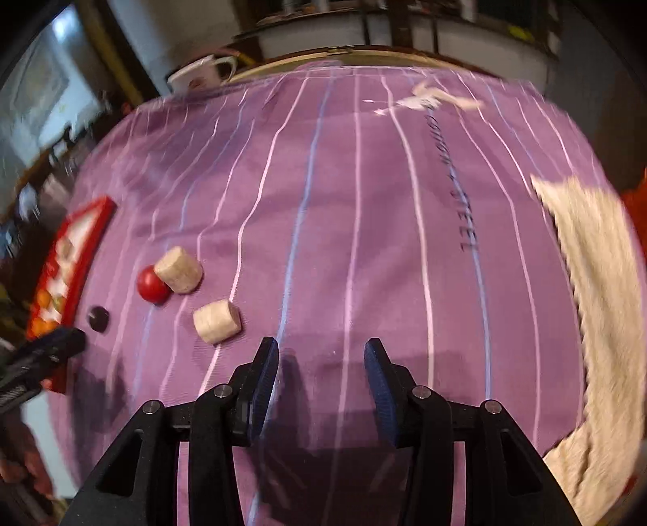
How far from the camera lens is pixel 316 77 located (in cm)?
31.7

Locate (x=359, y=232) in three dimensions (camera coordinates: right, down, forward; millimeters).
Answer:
(28, -33, 170)

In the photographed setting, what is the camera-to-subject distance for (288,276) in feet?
0.547

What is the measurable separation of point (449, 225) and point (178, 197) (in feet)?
0.852

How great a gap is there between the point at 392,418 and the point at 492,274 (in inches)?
4.95

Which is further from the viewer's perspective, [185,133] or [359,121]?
[185,133]

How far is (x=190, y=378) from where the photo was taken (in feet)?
0.481

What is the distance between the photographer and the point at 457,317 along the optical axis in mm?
133

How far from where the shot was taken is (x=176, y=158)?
0.290 m

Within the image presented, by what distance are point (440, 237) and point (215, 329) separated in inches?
6.21

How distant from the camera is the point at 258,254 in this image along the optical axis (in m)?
0.179

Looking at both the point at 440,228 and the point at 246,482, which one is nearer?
the point at 246,482

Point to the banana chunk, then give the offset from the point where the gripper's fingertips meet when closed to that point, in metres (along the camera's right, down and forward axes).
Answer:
[217,321], offset (-0.063, -0.010, 0.013)

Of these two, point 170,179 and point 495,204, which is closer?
point 495,204

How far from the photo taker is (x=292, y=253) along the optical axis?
0.174 metres

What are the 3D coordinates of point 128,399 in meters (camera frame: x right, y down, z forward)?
(-0.165, 0.104, 0.148)

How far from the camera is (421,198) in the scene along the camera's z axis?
6.34 inches
